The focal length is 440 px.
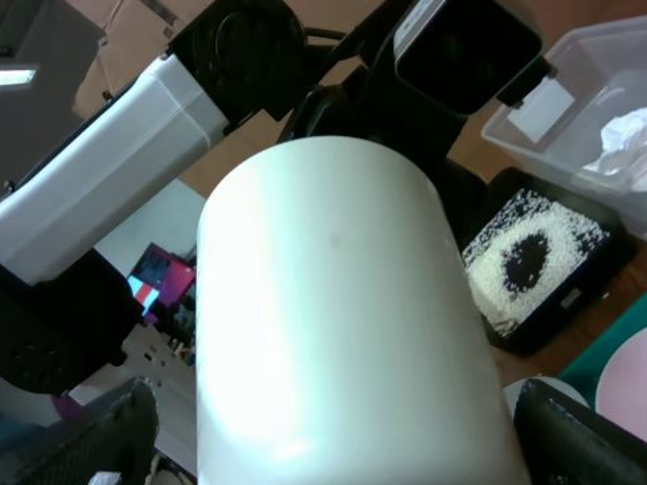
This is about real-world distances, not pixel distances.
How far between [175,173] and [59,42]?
11.315 ft

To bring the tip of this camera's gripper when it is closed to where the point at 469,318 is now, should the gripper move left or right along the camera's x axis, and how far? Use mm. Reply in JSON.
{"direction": "right", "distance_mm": 29}

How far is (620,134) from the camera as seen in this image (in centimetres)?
49.0

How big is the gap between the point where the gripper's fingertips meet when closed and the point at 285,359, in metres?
0.02

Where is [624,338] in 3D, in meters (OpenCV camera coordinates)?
(0.264, 0.084, 0.373)

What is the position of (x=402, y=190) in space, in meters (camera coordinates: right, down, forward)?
(0.019, -0.012, 0.104)

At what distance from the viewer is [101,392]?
0.33 m

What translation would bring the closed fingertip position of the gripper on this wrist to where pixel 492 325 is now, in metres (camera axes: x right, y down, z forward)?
(0.203, 0.066, 0.430)

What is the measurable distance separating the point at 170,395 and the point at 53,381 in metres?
0.08

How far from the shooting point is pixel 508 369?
1.550ft

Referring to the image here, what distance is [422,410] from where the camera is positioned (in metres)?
0.07

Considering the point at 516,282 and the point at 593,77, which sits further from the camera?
the point at 593,77

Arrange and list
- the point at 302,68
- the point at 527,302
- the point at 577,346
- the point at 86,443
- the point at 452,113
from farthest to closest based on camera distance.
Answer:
1. the point at 527,302
2. the point at 577,346
3. the point at 302,68
4. the point at 452,113
5. the point at 86,443

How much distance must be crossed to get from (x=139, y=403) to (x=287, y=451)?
0.118 feet

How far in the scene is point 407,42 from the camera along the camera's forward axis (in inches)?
6.49

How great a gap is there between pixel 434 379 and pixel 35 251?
298 millimetres

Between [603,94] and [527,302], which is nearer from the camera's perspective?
[527,302]

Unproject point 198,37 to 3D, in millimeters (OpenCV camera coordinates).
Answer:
(-65, -108, 230)

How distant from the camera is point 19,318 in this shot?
29.1 cm

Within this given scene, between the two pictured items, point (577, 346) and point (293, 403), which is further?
point (577, 346)

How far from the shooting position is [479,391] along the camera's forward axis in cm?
7.8

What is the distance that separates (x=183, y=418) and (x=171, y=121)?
23.8 cm

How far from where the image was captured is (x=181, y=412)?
1.167ft

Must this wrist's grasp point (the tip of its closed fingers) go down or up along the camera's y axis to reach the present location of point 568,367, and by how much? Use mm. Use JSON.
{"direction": "down", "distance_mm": 80}

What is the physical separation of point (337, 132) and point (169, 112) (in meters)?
0.12

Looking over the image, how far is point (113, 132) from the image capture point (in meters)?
0.26

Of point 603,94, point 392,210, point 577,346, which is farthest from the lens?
point 603,94
